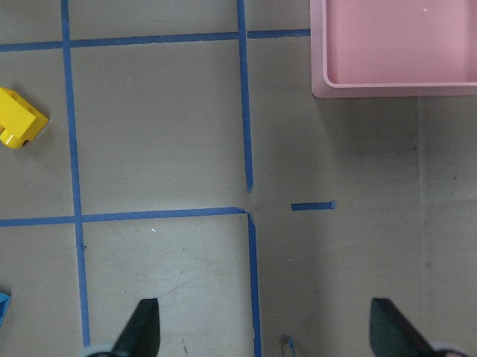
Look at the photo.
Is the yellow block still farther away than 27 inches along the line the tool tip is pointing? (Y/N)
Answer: N.
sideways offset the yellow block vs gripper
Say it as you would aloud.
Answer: Left: twelve inches.
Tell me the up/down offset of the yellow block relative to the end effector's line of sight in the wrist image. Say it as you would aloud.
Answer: Up: four inches.
